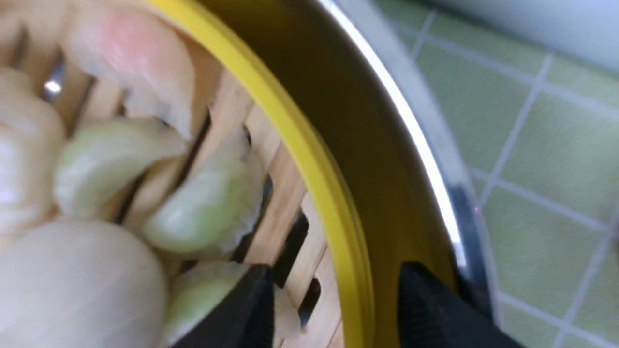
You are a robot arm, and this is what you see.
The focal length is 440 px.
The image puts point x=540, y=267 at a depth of 15.7 centimeters.
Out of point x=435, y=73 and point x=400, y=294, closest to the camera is point x=400, y=294.
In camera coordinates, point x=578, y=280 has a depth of 15.6 centimeters.
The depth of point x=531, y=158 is 15.8 centimeters.
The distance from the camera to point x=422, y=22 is 16.4 centimeters.
